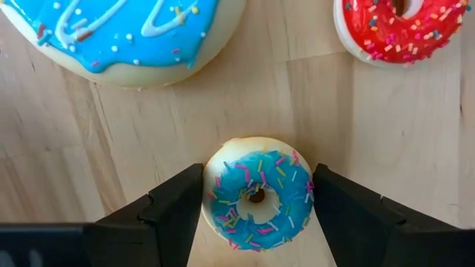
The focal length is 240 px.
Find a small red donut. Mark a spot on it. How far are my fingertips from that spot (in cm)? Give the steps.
Where the fingertips would meet: pixel (261, 177), depth ≈ 11.0 cm
Small red donut: pixel (397, 30), depth ≈ 8.8 cm
Forward = object depth - fingertip depth = 8.8 - 11.0 = -2.2 cm
Right of the fingertips ≈ 4.8 cm
Down from the fingertips ≈ -5.8 cm
Straight-line distance = √(forward² + right² + down²) = √((-2.2)² + 4.8² + (-5.8)²) = 7.8 cm
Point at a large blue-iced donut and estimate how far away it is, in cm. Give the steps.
Position in the image: (127, 30)
Opposite edges: (30, 43), (226, 43)
Size in pixels = 226 - 30 = 196 px
Real size ≈ 6.2 cm
Distance = focal length × real size / size in pixels = 240 × 6.2 / 196 = 7.6 cm
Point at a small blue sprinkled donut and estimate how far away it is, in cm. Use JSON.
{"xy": [256, 194], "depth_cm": 9.7}
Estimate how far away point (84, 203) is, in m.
0.114
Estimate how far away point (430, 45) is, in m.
0.090
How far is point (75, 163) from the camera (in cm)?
11.0
